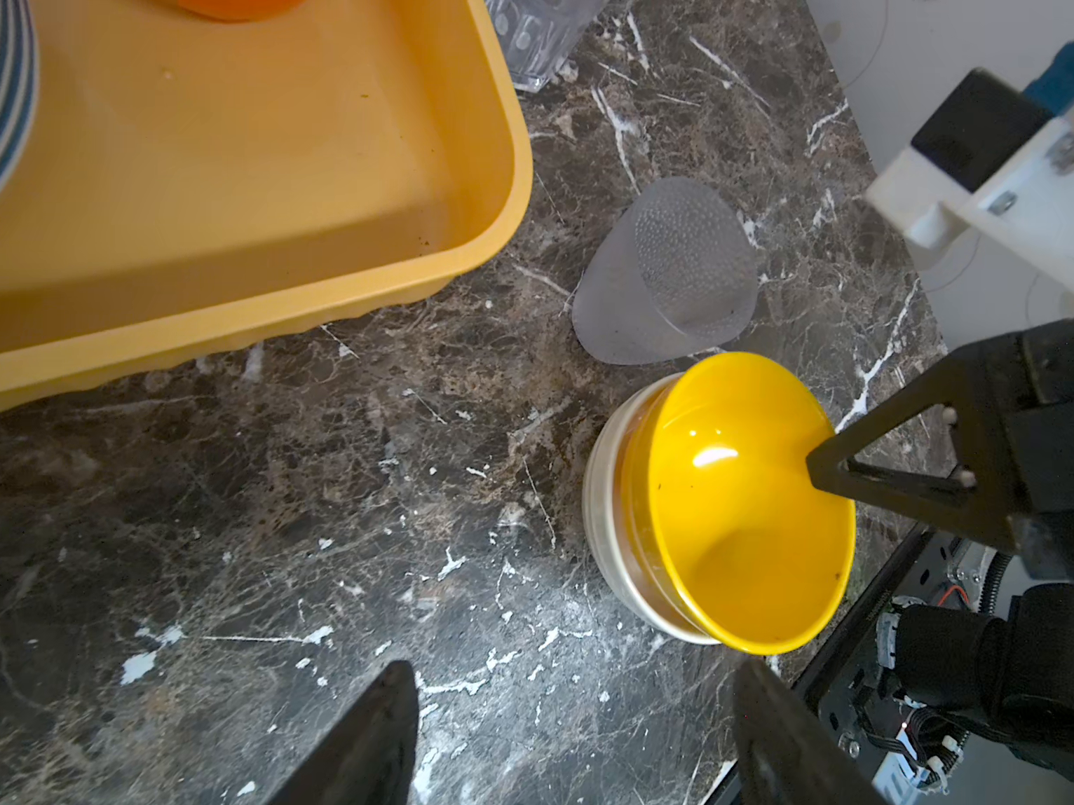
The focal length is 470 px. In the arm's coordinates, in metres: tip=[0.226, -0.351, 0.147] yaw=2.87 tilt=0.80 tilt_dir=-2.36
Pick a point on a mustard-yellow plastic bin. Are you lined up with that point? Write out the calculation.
Mustard-yellow plastic bin: pixel (266, 179)
Where the gripper would land if lowered vertically: (431, 602)
Error right in the image ~ -0.080 m
Error up in the image ~ 0.170 m
Image right, in the arm's axes = (cos(yaw), sin(yaw)) = (cos(2.87), sin(2.87)) = (-0.963, 0.268)
Image up, in the arm's axes = (-sin(yaw), cos(yaw)) = (-0.268, -0.963)
Move = error right * image right + error up * image up = -0.080 * (-0.963, 0.268) + 0.170 * (-0.268, -0.963) = (0.031, -0.185) m
New position = tip + move = (0.226, -0.351) + (0.031, -0.185) = (0.257, -0.536) m
Length of the move = sqrt(0.031**2 + (-0.185)**2) = 0.188 m
Lined up (within 0.02 m)? 0.188 >= 0.02, so no
